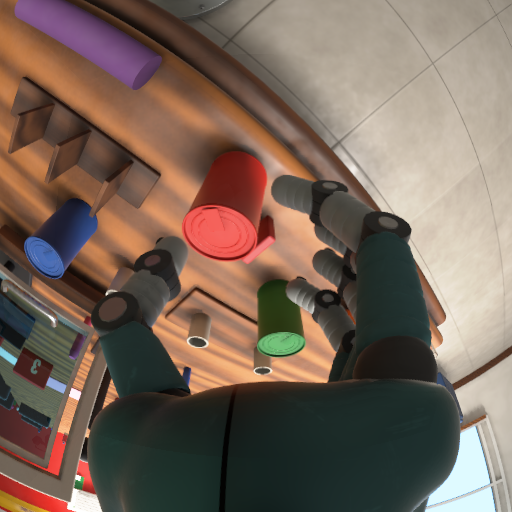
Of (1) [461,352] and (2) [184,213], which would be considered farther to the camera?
(1) [461,352]

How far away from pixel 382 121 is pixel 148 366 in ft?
3.807

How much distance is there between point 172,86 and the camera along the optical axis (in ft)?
0.735

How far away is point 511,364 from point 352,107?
4.529 metres

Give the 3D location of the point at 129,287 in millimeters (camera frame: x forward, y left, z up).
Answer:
(105, 57, -14)

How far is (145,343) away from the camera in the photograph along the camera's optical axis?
0.083 meters

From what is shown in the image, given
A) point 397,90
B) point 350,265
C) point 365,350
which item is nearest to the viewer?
point 365,350

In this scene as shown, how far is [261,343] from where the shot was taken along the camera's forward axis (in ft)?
1.118

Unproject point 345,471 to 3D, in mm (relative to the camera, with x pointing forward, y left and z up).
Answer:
(22, -11, -26)

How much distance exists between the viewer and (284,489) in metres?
0.020

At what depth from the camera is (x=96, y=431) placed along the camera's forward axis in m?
0.037

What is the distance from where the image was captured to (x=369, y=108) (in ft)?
2.819

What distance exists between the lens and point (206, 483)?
0.022m

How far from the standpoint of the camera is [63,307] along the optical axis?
46.1cm

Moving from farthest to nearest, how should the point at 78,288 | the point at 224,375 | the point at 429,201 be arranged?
the point at 429,201, the point at 224,375, the point at 78,288

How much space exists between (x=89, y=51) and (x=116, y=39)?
0.101 ft

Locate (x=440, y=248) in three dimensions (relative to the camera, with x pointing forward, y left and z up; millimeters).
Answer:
(1297, -1133, 46)

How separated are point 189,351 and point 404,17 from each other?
1386 mm

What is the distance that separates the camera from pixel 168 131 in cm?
25.6

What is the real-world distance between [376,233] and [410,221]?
1.375m

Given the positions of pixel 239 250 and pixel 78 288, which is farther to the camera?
pixel 78 288

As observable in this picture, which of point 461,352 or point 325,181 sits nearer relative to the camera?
point 325,181

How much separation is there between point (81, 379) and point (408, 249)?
1.085 m
